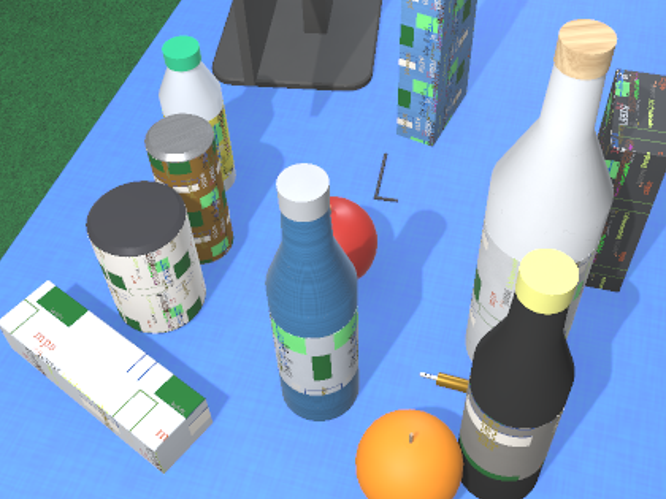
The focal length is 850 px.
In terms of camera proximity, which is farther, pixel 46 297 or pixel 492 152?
pixel 492 152

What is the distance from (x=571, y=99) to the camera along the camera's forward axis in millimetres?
459

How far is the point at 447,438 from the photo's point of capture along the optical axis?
0.57m

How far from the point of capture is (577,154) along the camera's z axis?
0.49m

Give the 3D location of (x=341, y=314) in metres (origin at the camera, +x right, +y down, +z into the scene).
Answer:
(0.006, 0.041, 0.543)

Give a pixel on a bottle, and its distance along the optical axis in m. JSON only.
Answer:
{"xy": [549, 181], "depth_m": 0.496}

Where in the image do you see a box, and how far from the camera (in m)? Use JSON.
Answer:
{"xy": [107, 374], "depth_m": 0.627}

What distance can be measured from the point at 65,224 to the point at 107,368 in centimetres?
19.5

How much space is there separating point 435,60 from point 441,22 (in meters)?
0.04

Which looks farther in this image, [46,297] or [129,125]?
[129,125]

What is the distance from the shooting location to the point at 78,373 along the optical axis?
2.063 ft

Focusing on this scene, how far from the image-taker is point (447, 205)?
0.77 m

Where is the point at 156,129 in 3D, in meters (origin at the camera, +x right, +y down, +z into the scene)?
(-0.136, -0.093, 0.651)

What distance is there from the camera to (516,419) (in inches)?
19.65

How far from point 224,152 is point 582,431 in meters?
0.38

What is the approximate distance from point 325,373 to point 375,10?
0.50 meters

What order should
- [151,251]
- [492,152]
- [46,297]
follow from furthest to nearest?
[492,152], [46,297], [151,251]

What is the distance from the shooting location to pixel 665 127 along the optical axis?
0.60 meters

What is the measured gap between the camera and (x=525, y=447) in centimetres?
52.7
